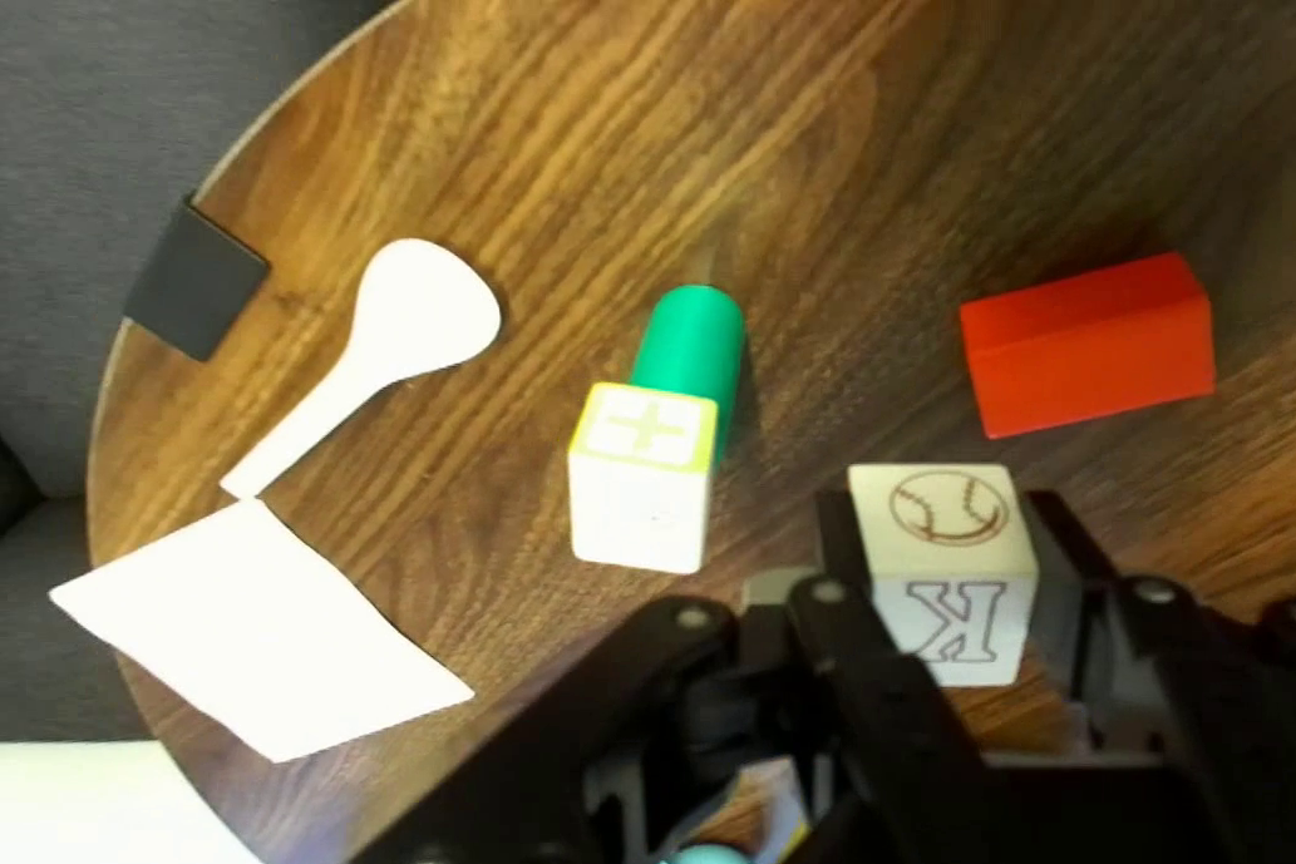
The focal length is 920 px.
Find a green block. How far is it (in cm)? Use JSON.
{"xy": [693, 339], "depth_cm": 24.4}
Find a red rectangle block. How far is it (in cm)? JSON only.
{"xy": [1087, 347], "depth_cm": 23.4}
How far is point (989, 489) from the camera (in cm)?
16.8
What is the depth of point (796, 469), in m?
0.304
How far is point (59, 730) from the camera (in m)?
1.272
